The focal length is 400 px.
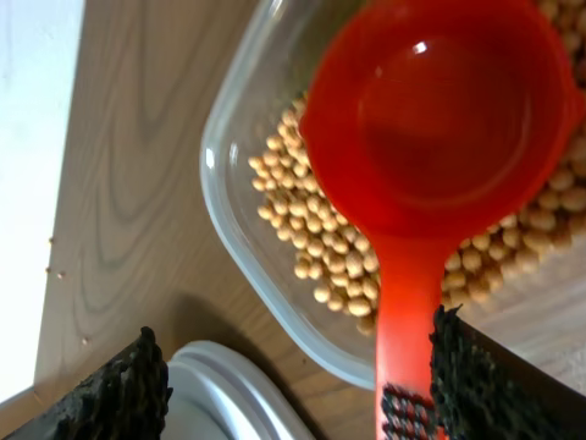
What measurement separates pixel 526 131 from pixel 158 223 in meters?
0.284

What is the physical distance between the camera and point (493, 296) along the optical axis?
4.68 inches

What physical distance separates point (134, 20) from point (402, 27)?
8.96 inches

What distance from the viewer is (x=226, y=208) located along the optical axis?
154 mm

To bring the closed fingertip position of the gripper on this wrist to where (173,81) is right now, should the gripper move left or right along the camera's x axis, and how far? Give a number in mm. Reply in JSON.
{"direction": "left", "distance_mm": 77}

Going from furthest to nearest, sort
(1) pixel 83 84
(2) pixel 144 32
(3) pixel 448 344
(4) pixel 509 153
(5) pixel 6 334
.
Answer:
1. (5) pixel 6 334
2. (1) pixel 83 84
3. (2) pixel 144 32
4. (4) pixel 509 153
5. (3) pixel 448 344

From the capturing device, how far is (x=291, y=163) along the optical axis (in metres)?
0.155

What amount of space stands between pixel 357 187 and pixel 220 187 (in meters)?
0.058

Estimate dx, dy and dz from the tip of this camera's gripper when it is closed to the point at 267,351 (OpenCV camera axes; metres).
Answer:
(-0.016, 0.060, 0.189)

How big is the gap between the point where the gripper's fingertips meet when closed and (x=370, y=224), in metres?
0.044

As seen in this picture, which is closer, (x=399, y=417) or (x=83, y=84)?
(x=399, y=417)

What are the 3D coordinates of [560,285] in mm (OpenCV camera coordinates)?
(69, 17, 102)

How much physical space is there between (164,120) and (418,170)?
214 millimetres

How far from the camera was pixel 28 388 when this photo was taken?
879 mm

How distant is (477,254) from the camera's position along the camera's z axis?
0.412ft

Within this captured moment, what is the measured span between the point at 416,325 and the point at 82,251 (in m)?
0.438

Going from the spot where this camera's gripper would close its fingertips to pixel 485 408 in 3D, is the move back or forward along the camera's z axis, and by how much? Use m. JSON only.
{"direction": "back", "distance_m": 0.032}

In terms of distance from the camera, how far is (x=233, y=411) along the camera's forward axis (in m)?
0.266

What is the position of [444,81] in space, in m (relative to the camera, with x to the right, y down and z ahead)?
(0.042, -0.039, 0.111)

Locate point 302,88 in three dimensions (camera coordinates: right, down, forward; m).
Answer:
(0.003, -0.045, 0.136)

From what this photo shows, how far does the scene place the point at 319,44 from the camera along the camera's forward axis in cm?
12.3

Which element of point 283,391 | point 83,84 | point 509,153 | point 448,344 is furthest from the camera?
point 83,84

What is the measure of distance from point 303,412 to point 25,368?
29.66 inches

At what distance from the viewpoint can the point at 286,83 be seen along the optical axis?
13.4 cm

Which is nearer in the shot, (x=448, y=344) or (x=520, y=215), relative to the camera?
(x=448, y=344)

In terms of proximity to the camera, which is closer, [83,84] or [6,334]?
[83,84]

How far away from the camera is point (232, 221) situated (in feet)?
0.506
